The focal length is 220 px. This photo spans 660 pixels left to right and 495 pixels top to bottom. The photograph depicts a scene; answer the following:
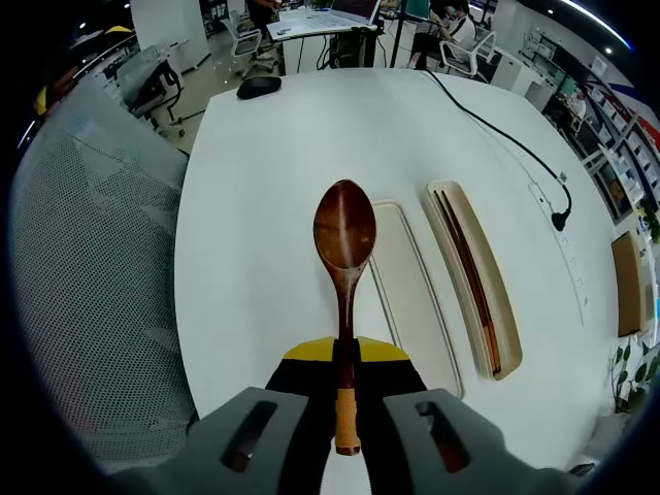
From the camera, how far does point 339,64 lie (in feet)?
5.918

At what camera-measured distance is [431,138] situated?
310 millimetres

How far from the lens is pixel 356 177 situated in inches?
10.42

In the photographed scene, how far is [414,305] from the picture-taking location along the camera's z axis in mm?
199

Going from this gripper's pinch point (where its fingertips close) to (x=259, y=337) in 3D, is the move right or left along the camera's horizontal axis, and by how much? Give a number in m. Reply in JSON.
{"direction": "left", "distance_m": 0.088}

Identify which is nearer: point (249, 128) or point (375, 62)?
point (249, 128)

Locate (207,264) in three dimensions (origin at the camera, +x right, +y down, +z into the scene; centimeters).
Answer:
(-14.9, 2.7, 21.2)

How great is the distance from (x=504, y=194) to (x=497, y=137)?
0.180 m

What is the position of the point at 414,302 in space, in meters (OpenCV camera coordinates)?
(0.072, 0.061, 0.200)

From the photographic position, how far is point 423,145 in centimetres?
30.0

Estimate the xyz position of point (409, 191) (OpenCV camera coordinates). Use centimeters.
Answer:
(8.7, -6.1, 25.8)

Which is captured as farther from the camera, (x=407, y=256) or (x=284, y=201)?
(x=284, y=201)

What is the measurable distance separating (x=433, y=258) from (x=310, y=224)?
0.138 meters

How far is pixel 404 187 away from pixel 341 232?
16.1 cm

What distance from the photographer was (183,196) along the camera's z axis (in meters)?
0.253

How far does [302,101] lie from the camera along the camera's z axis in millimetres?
349

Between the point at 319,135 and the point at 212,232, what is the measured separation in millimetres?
204

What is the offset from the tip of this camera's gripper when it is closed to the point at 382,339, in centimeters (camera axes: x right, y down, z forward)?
(2.8, 3.7, 5.9)

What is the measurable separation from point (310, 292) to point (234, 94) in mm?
479

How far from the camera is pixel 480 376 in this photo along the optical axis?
0.164 m

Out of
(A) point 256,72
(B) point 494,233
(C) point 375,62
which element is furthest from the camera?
(A) point 256,72

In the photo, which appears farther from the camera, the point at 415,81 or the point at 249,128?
the point at 415,81

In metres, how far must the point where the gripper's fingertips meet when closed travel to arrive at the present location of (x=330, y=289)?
0.081

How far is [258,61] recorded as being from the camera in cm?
193.0

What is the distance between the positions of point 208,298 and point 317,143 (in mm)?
247

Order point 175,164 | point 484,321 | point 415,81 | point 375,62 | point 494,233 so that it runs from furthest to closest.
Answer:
point 375,62 > point 415,81 > point 175,164 > point 494,233 > point 484,321

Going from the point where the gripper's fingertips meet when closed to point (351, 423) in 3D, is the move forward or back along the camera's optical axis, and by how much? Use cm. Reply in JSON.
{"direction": "back", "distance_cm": 3.2}
